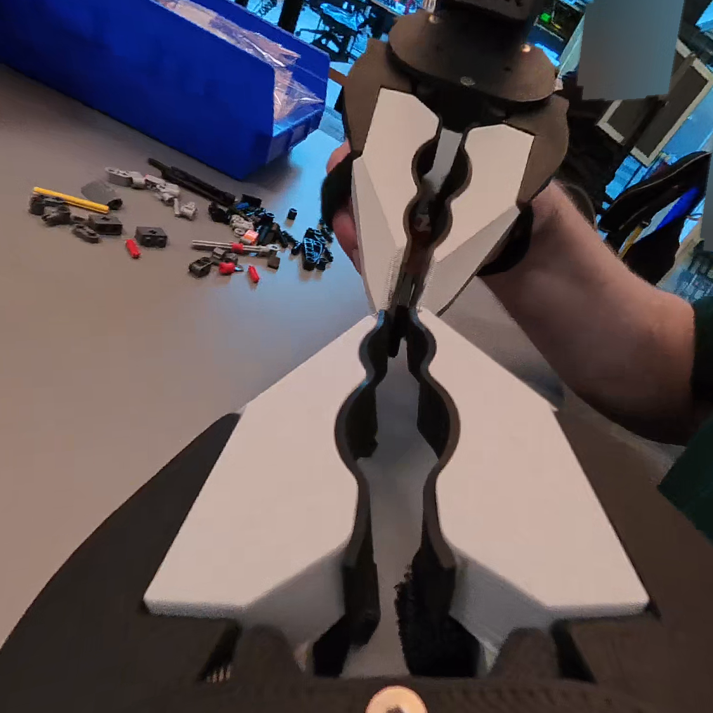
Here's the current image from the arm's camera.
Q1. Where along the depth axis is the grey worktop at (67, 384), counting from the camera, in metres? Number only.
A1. 0.231

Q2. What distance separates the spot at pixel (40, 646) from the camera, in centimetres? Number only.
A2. 6.2

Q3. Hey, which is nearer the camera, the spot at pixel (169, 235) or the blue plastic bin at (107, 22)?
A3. spot at pixel (169, 235)

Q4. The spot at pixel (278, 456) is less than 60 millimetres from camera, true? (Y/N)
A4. N

